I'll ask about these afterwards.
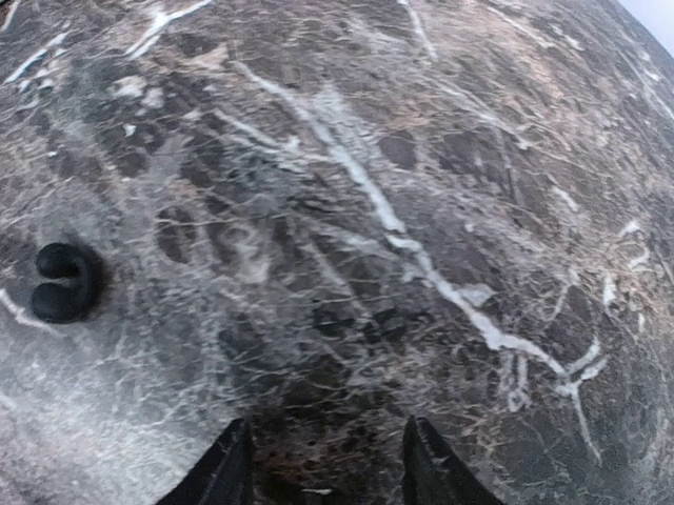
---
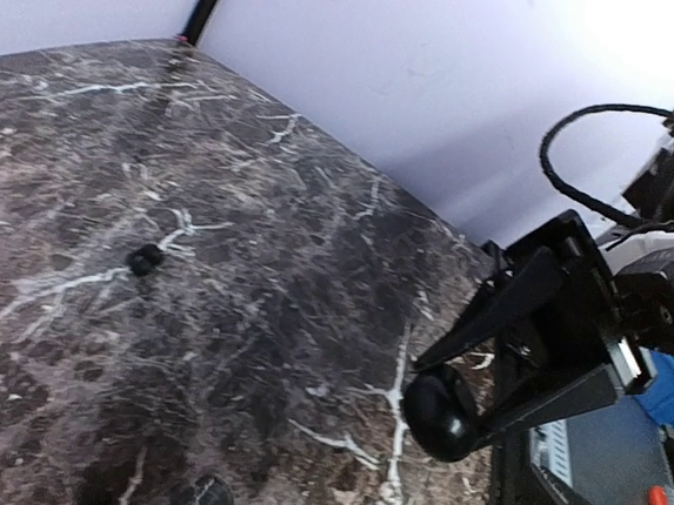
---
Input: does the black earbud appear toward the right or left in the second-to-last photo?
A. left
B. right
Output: A. left
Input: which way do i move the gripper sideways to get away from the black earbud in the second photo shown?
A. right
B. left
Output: B. left
